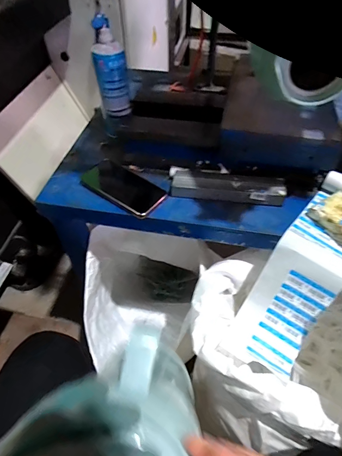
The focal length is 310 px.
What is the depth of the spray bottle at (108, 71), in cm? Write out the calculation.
Opposite edges: (101, 12), (119, 117)
True span ≈ 21.7 cm
Span in the image = sqrt((119 - 101)^2 + (117 - 12)^2) = 107 px
Distance from the camera = focal length * true span / span in the image = 310 * 21.7 / 107 = 62.9 cm
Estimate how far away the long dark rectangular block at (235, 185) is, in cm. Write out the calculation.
Opposite edges: (171, 182), (286, 193)
True span ≈ 21.5 cm
Span in the image = sqrt((286 - 171)^2 + (193 - 182)^2) = 116 px
Distance from the camera = focal length * true span / span in the image = 310 * 21.5 / 116 = 57.5 cm
